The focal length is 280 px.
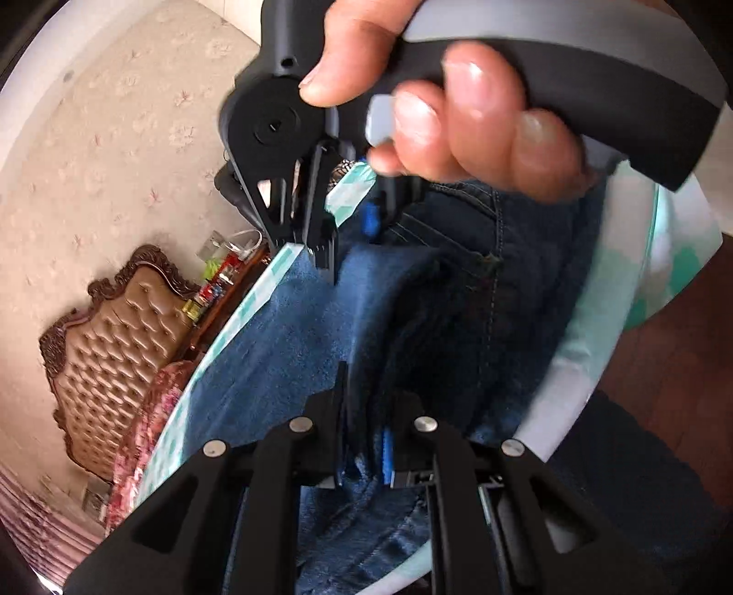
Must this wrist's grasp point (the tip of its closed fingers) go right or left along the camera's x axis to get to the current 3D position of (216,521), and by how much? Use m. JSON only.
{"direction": "left", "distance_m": 0.035}

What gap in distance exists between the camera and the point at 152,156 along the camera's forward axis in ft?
3.479

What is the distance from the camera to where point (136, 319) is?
121.3cm

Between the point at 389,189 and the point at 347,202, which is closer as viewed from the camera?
the point at 389,189

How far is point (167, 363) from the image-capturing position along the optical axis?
53.19 inches

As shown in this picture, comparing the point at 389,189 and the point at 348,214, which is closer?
the point at 389,189

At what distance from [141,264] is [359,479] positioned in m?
1.641

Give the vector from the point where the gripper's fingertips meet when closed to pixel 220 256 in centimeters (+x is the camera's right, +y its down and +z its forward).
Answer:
(-78.4, -28.2, 123.9)

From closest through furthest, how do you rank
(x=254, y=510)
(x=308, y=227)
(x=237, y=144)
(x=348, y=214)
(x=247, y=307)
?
(x=254, y=510) < (x=237, y=144) < (x=308, y=227) < (x=348, y=214) < (x=247, y=307)

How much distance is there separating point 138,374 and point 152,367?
0.133 metres

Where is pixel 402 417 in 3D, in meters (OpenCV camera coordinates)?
(0.012, 0.037, 0.084)

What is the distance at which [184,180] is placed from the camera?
1.199 metres

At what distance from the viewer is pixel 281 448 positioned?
0.066m

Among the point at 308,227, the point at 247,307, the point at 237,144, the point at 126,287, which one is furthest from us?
the point at 126,287

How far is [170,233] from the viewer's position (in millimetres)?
1256

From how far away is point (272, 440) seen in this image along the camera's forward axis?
6.9 cm

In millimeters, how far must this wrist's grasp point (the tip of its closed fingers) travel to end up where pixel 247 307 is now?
396

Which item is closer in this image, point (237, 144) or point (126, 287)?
point (237, 144)

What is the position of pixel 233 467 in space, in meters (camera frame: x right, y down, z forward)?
(-0.037, 0.046, 0.062)

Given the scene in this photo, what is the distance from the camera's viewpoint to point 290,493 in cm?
5.2

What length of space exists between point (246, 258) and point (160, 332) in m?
0.723

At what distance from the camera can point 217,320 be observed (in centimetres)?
108.8

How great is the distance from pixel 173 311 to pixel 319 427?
1604mm

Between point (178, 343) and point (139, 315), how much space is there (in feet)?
0.969

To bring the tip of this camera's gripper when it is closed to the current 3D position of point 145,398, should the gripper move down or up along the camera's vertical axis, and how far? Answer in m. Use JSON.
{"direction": "down", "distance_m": 0.528}

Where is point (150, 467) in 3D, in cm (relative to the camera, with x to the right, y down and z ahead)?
(-57.2, 44.1, 48.9)

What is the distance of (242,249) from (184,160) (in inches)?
25.49
